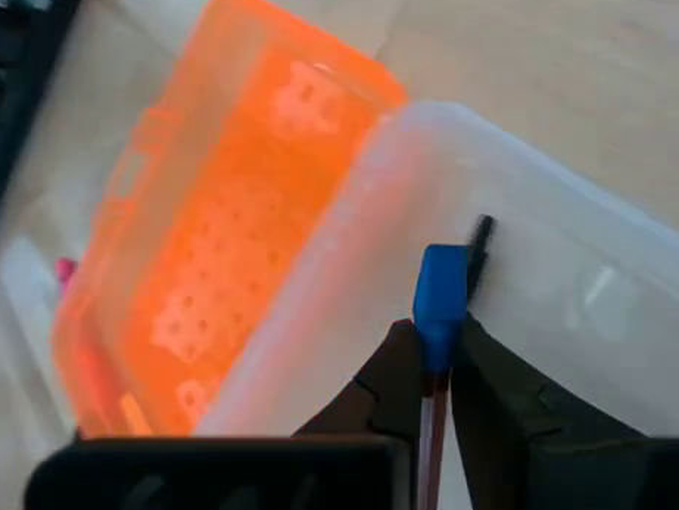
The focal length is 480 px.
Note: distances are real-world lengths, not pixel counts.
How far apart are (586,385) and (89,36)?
0.402 metres

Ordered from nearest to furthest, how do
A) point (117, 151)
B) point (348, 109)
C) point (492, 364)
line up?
point (492, 364)
point (348, 109)
point (117, 151)

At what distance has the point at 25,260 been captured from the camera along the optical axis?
0.390m

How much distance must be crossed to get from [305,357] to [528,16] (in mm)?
151

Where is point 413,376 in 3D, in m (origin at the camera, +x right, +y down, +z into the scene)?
(0.012, 0.019, 0.075)

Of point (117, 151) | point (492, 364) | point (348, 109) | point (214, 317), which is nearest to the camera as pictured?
point (492, 364)

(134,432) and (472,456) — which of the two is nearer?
(472,456)

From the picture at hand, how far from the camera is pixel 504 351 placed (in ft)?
0.278

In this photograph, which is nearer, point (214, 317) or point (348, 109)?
point (348, 109)

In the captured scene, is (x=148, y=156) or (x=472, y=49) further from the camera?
(x=148, y=156)

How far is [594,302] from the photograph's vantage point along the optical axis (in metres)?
0.131

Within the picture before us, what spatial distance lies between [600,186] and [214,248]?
17.4 cm

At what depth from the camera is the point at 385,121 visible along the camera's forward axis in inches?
7.10

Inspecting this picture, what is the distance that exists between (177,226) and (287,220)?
0.243 feet

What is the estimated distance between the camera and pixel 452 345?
92 millimetres

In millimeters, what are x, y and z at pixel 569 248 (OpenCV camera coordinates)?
(69, -2, 138)

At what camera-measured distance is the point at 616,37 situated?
0.454 ft

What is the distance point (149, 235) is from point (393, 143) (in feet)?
0.468

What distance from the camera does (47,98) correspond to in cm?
40.3

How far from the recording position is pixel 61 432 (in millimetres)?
321

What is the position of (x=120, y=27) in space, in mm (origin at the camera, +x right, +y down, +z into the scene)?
(-149, -156, 342)

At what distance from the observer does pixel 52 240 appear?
365 mm

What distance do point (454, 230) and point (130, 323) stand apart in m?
0.194
